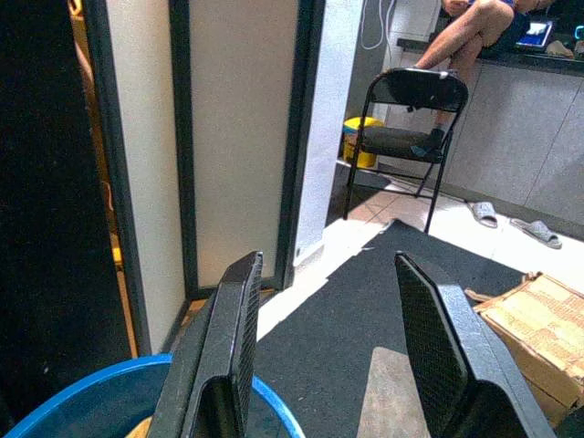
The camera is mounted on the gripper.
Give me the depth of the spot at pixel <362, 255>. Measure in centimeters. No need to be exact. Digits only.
155

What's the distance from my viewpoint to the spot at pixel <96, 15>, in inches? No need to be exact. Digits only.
21

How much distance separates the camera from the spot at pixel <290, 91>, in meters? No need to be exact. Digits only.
0.99

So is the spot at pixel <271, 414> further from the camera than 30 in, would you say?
no

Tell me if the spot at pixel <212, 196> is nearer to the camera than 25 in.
no

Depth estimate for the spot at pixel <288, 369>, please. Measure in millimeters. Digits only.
1030

